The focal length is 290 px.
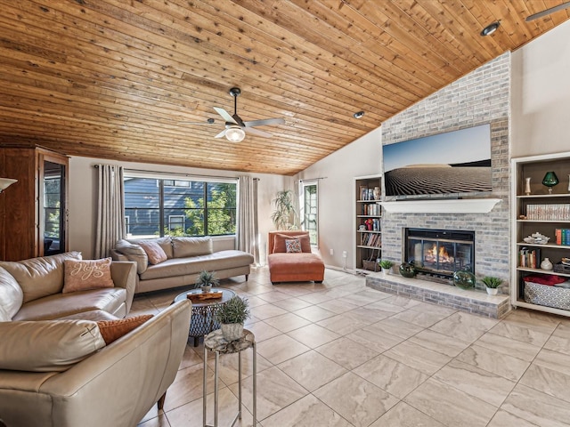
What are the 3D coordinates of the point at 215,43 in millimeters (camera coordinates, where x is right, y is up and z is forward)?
(-727, 1775, 2980)

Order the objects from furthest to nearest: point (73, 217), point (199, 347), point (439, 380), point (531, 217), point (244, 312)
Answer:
1. point (73, 217)
2. point (531, 217)
3. point (199, 347)
4. point (439, 380)
5. point (244, 312)

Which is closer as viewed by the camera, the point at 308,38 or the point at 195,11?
the point at 195,11

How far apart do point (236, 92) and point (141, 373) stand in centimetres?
324

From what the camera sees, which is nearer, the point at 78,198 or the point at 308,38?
the point at 308,38

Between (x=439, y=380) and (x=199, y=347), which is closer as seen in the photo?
(x=439, y=380)

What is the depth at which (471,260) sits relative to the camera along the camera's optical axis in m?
4.26

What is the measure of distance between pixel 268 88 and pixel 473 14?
2.43 metres

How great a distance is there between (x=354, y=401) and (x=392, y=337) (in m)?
1.20

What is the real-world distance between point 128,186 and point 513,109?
714cm

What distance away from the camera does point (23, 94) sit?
128 inches

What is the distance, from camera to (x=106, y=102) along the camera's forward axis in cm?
359

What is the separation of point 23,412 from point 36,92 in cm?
348

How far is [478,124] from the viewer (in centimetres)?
409

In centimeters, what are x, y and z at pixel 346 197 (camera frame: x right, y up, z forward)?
(133, 33, 615)

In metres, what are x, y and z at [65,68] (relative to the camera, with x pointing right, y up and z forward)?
(-2.29, 1.51, 2.99)

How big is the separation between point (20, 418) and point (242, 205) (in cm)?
552

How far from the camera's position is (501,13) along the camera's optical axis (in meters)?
3.22

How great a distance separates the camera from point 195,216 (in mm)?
6742

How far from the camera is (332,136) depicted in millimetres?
5609

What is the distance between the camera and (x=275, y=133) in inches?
201

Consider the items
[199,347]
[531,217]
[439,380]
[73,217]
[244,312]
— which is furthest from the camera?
[73,217]

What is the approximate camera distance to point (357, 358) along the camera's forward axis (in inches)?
105
